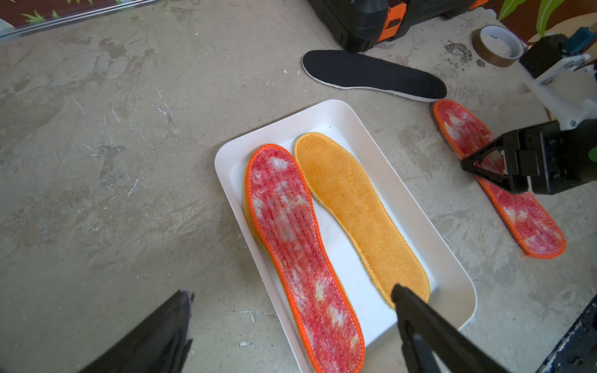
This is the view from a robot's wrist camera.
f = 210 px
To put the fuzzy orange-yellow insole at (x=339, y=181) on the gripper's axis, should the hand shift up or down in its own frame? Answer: Down
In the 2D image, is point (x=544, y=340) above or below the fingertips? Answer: Below
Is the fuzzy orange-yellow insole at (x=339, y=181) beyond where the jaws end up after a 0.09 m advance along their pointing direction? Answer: Yes
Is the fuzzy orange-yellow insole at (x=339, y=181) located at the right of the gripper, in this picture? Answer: Yes
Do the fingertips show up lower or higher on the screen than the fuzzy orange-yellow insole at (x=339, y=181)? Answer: Lower
